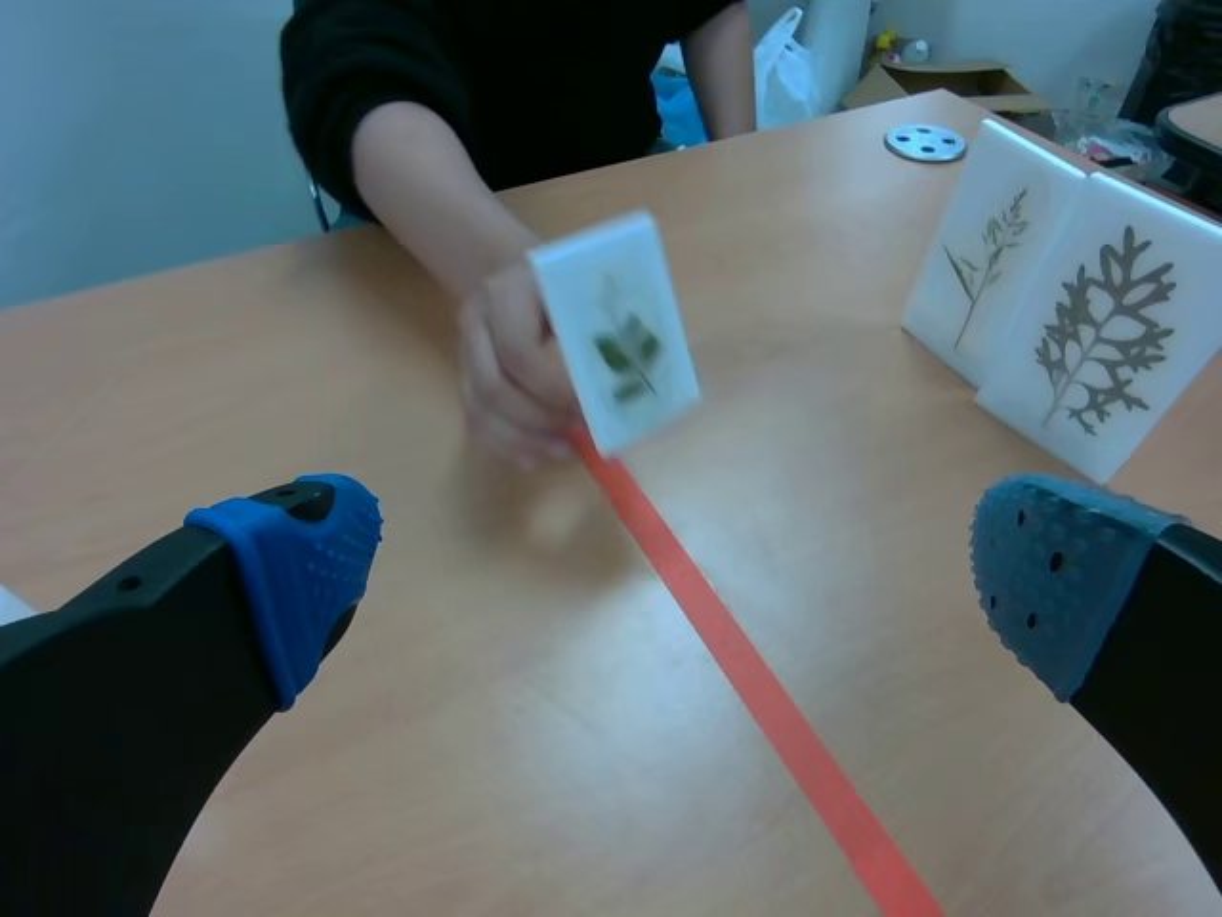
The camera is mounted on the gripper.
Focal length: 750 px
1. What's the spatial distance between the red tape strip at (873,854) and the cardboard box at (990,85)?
2364 mm
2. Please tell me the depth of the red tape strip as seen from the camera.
296 mm
